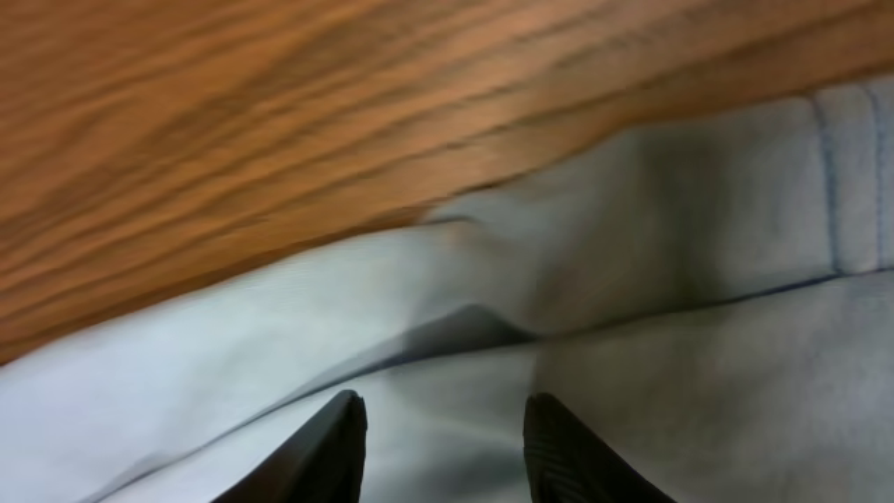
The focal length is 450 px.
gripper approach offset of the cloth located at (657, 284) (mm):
21
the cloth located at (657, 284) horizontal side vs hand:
right
